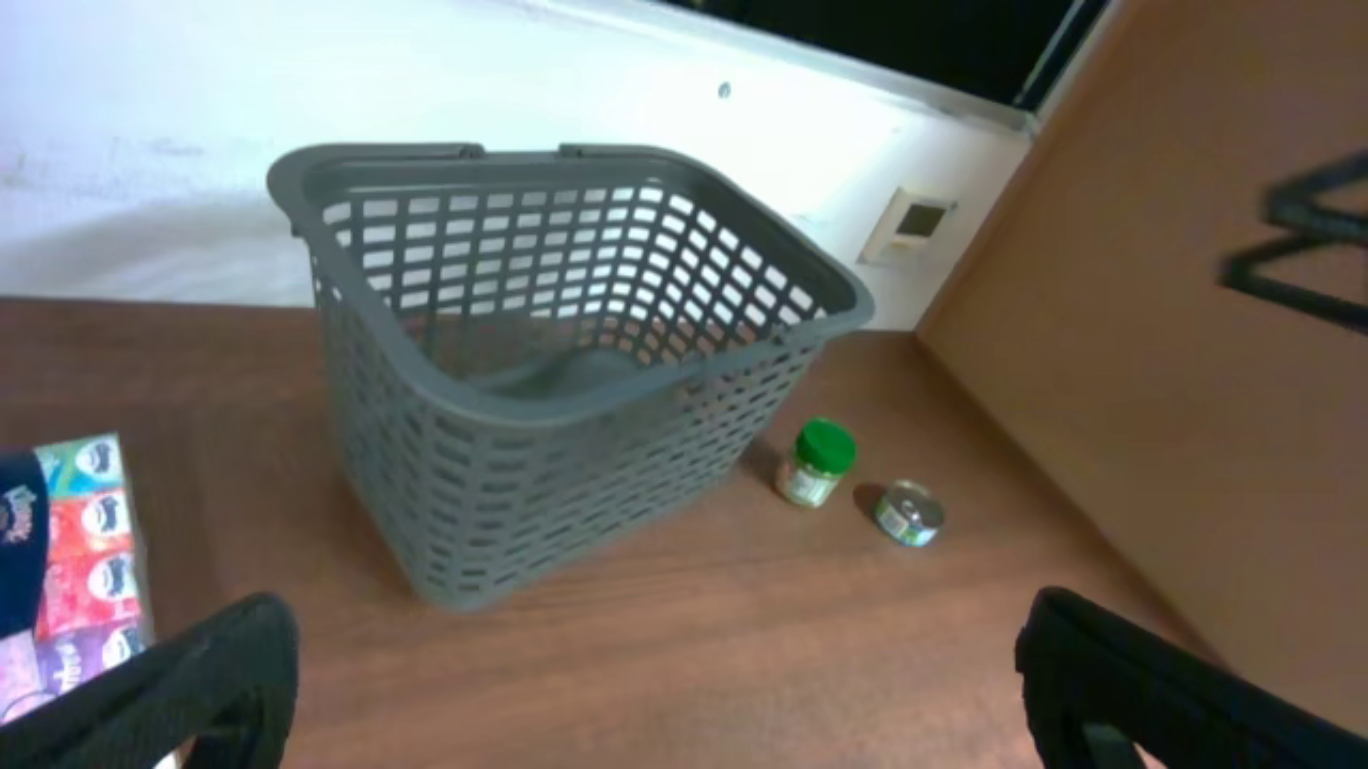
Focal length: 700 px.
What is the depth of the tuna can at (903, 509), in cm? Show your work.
Physical span: about 7.2 cm
Opposite edges: (883, 497), (937, 531)
Apparent span = sqrt((937 - 883)^2 + (531 - 497)^2) = 64 px
Distance = focal length * physical span / apparent span = 700 * 7.2 / 64 = 78.8 cm
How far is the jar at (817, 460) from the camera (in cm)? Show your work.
Physical span: about 10.2 cm
Opposite edges: (793, 503), (839, 425)
Apparent span = sqrt((839 - 793)^2 + (503 - 425)^2) = 91 px
Distance = focal length * physical span / apparent span = 700 * 10.2 / 91 = 78.5 cm
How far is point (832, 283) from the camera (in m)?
0.65
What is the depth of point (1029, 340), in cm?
107.2
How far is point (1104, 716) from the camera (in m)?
0.08
